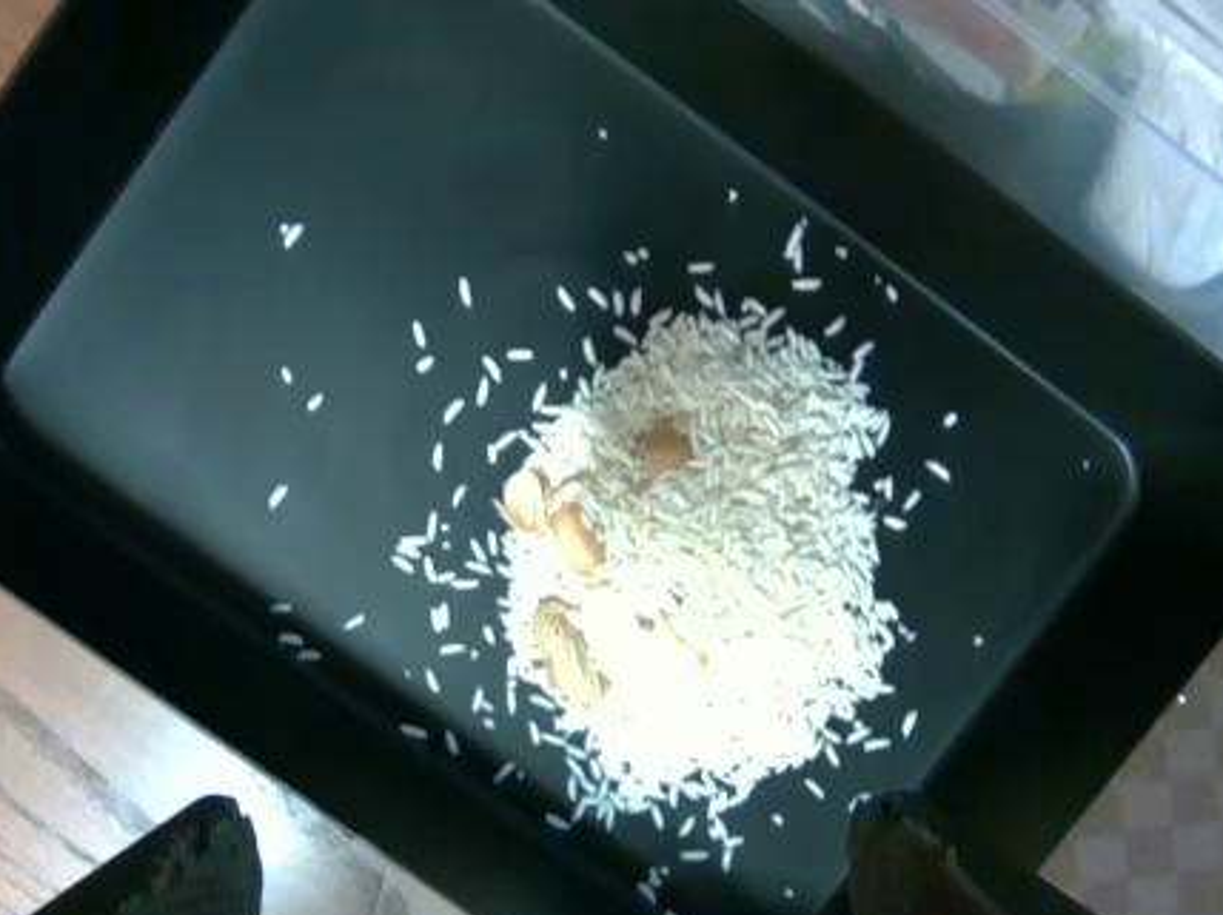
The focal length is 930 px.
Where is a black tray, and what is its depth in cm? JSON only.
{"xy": [389, 123], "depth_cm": 22.1}
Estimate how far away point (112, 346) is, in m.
0.225
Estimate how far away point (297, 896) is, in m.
0.238
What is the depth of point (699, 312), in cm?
22.4
